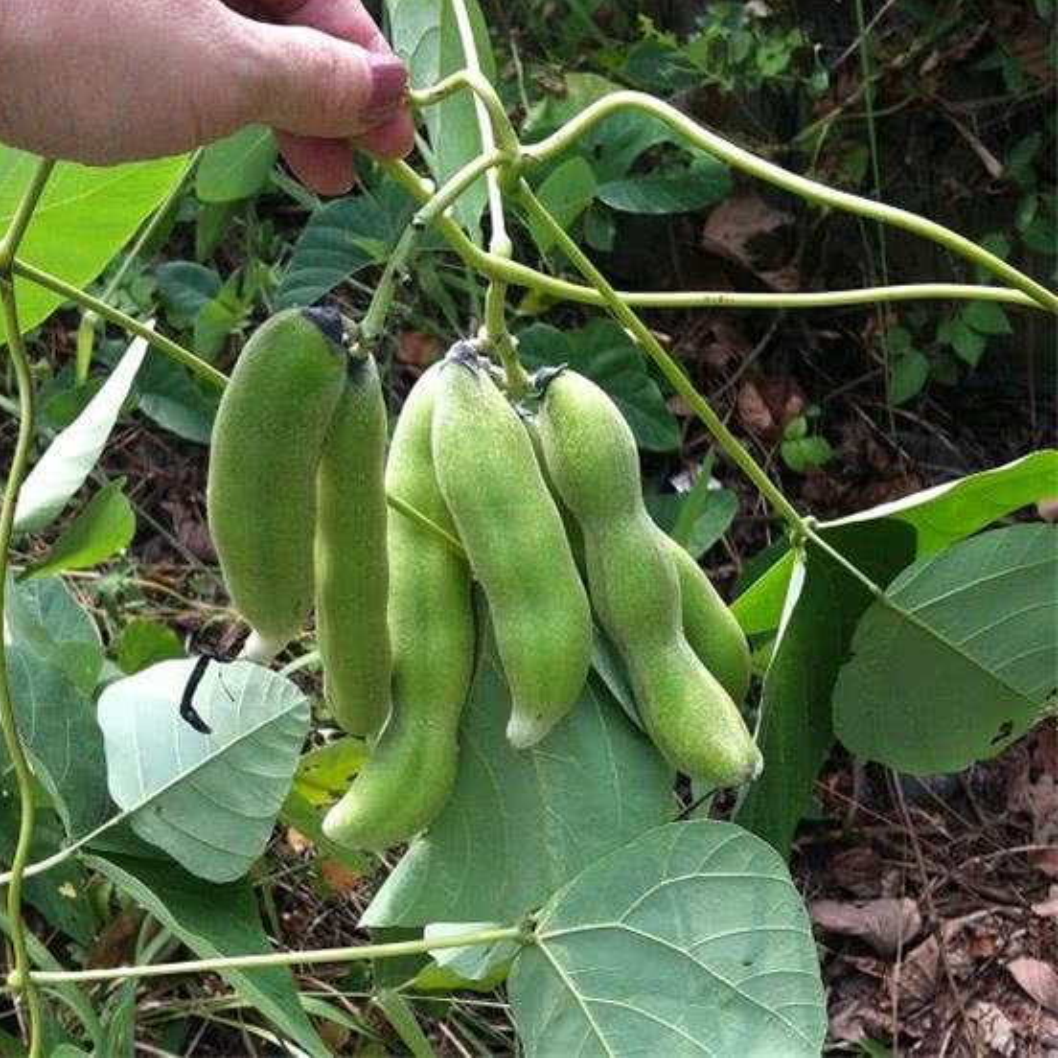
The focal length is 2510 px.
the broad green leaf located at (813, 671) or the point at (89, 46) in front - The point at (89, 46)
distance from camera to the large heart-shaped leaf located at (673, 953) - 28.4 inches
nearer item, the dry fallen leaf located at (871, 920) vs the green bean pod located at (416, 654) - The green bean pod
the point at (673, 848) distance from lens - 28.3 inches
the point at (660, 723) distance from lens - 28.0 inches
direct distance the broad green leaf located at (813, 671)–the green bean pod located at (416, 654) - 6.0 inches
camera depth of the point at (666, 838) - 28.2 inches
